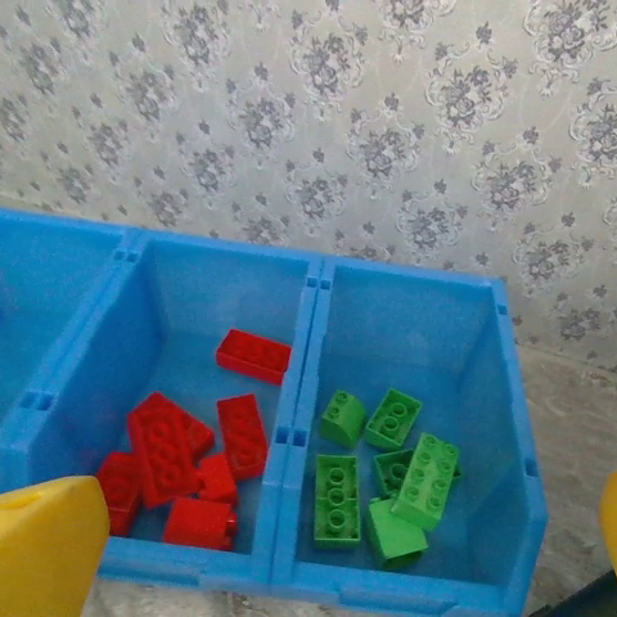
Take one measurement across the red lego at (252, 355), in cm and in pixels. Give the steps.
Real size: about 3.5 cm
Endpoints: (247, 374), (258, 337)
Apparent size = sqrt((258 - 247)^2 + (374 - 337)^2) = 39 px
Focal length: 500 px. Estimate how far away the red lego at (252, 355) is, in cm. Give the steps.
Depth = focal length * real size / apparent size = 500 * 3.5 / 39 = 44.9 cm
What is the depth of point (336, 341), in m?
0.46
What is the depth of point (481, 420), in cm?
39.1
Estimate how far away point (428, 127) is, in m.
0.42
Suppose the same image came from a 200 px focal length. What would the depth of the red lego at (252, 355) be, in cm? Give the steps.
Depth = focal length * real size / apparent size = 200 * 3.5 / 39 = 17.9 cm
